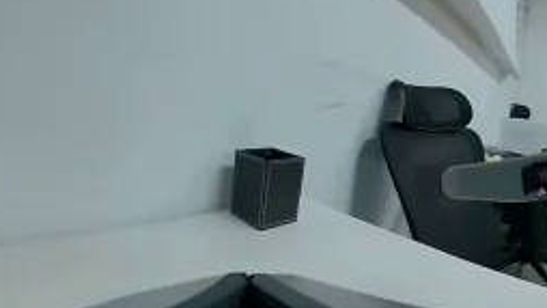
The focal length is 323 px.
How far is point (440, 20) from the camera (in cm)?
130.3
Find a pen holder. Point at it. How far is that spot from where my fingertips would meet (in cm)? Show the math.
Where the fingertips would meet: pixel (268, 269), depth ≈ 11.0 cm
Pen holder: pixel (268, 188), depth ≈ 50.5 cm
Forward = object depth − fingertip depth = 50.5 − 11.0 = 39.5 cm
Right of the fingertips ≈ 2.7 cm
Down from the fingertips ≈ 5.6 cm
Distance = √(forward² + right² + down²) = √(39.5² + 2.7² + 5.6²) = 40.0 cm
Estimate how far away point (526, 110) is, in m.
3.150
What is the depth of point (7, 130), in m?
0.348
